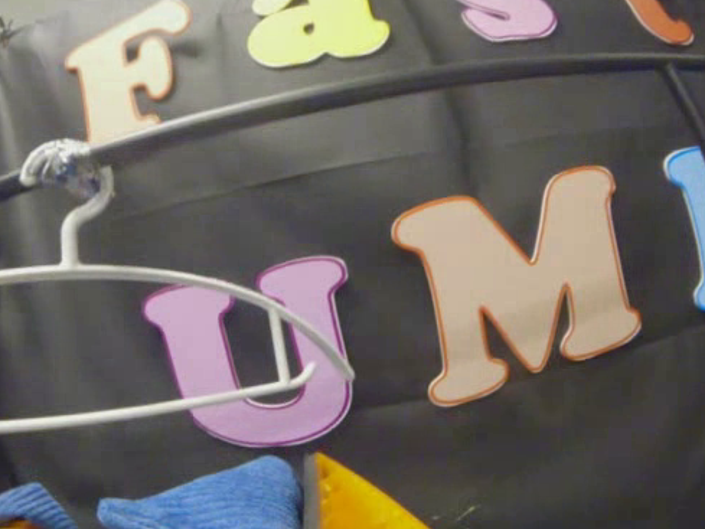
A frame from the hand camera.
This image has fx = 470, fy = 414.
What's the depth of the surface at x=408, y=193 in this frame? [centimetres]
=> About 64.3 cm.
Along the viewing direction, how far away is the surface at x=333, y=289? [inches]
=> About 24.4 in.
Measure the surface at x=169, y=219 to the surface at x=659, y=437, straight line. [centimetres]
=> About 89.5 cm.
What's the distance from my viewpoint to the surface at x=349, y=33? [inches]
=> About 27.4 in.
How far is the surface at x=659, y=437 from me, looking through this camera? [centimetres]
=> About 59.4 cm.
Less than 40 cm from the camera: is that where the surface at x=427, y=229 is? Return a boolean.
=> False
